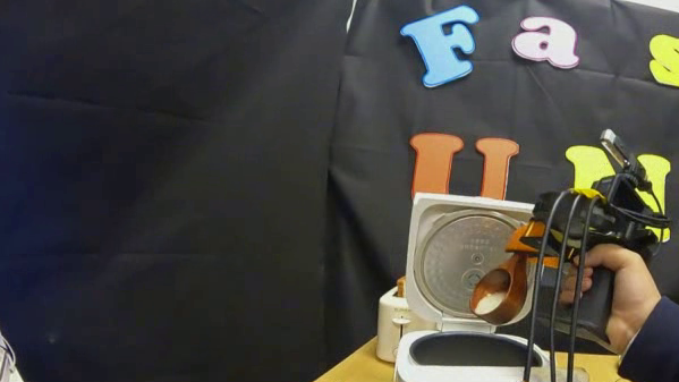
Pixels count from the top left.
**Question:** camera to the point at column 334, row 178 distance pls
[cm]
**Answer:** 109.6

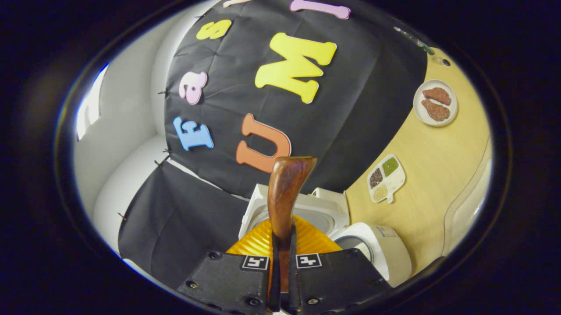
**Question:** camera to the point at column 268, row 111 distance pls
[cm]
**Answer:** 60.3

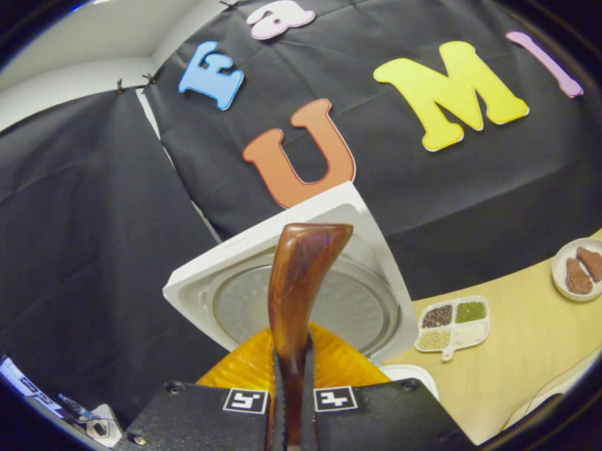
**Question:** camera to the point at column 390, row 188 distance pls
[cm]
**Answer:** 54.4

